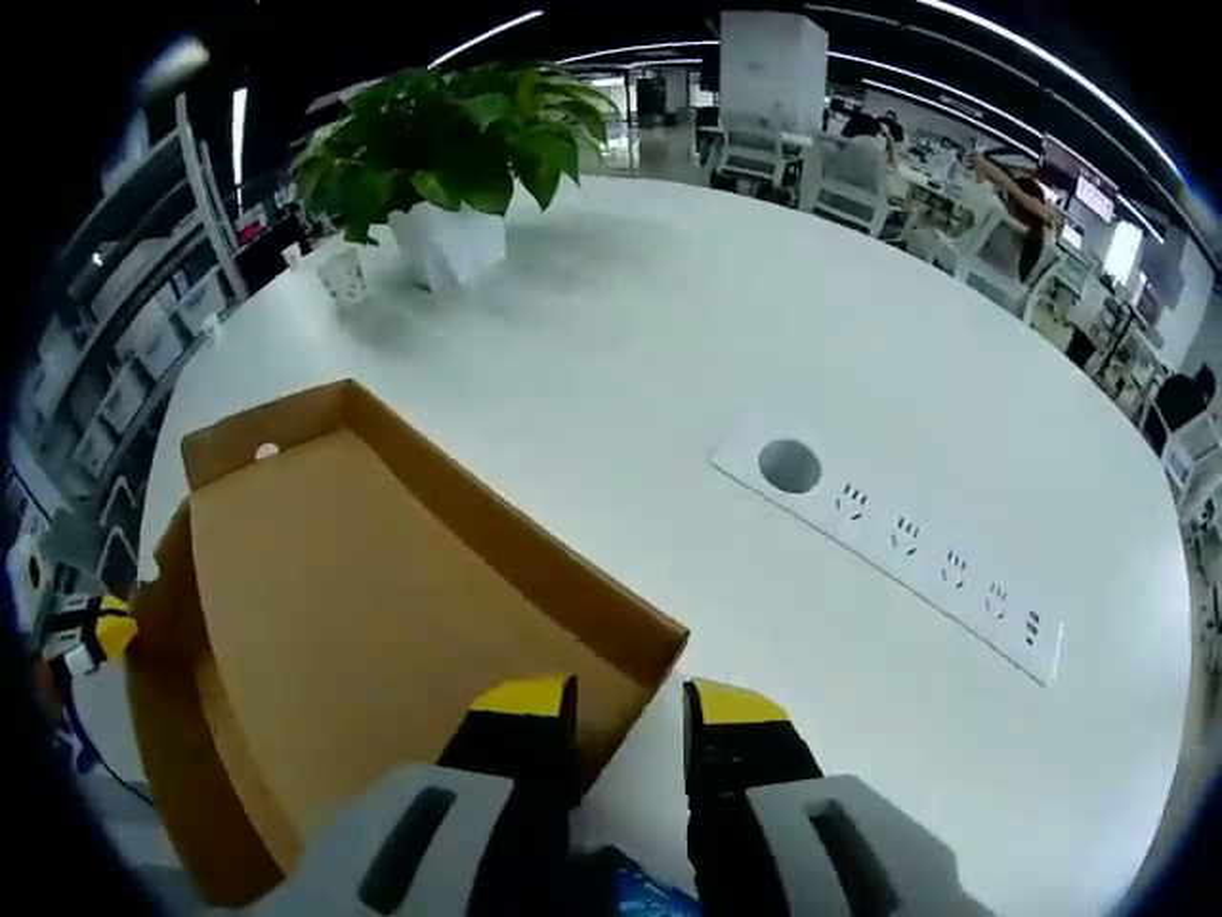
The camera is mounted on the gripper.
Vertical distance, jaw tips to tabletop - 6 cm
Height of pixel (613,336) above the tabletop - 0 cm
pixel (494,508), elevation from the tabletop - 4 cm
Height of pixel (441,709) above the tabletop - 3 cm
